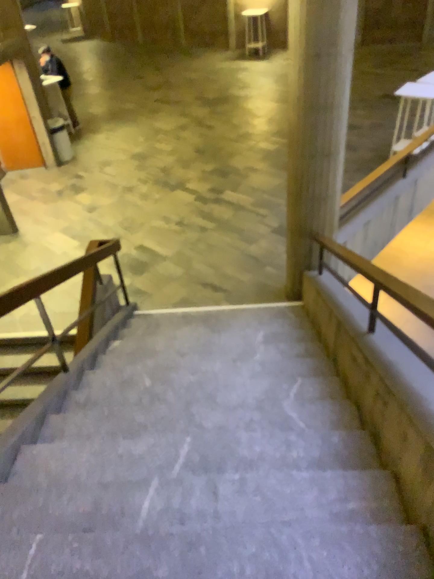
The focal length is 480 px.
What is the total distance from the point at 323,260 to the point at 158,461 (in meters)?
2.69

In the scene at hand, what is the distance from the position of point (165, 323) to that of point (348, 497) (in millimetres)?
3091

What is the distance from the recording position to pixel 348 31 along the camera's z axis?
12.2 feet

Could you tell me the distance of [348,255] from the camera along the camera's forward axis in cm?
314

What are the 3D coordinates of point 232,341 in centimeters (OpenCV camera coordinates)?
(15, 52, 422)

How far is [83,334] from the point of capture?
384 centimetres

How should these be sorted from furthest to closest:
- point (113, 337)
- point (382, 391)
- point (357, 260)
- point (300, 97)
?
point (113, 337), point (300, 97), point (357, 260), point (382, 391)

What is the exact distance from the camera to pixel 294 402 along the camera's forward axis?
2979mm

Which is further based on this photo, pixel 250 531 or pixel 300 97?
pixel 300 97

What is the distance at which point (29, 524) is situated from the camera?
6.71 feet

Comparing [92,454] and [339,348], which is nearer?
[92,454]

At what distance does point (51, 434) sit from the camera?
111 inches

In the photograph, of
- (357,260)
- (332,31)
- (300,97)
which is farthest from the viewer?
(300,97)

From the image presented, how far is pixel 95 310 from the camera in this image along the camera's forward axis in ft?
15.7

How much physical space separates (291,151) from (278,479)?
3.09m

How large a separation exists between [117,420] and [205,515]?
3.47 ft

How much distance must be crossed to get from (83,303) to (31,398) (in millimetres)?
926

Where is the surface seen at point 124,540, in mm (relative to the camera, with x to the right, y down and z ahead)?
(-368, 1033, 1914)

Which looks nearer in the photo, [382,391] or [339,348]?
[382,391]

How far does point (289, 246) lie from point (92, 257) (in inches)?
80.8

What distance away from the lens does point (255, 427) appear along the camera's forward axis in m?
2.74

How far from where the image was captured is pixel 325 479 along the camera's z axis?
2.19 metres

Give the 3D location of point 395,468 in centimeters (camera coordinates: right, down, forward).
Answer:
(79, 81, 210)
